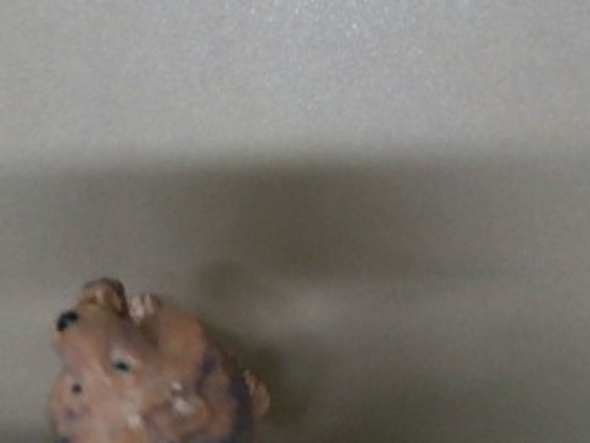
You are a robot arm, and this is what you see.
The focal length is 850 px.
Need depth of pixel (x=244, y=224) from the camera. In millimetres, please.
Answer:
about 197 mm
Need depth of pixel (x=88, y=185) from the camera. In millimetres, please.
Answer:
about 195 mm
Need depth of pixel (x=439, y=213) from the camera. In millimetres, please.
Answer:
about 197 mm
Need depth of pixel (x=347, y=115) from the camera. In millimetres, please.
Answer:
about 193 mm
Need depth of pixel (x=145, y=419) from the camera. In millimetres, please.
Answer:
about 130 mm
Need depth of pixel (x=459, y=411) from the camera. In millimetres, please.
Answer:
about 205 mm
